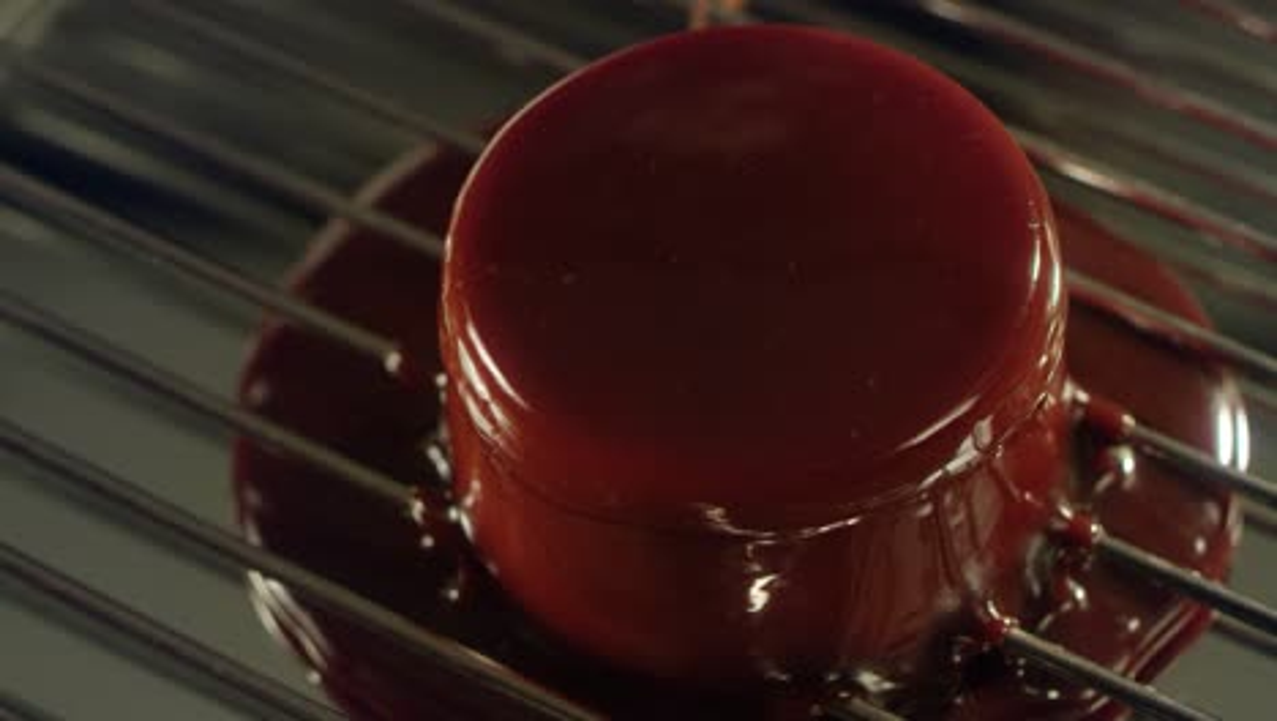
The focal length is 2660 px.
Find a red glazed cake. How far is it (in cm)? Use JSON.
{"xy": [754, 356], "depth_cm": 30.6}
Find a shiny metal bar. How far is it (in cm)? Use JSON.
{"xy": [236, 157], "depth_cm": 39.0}
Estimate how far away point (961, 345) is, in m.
0.307
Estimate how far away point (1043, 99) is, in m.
0.441
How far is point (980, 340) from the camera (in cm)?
30.7
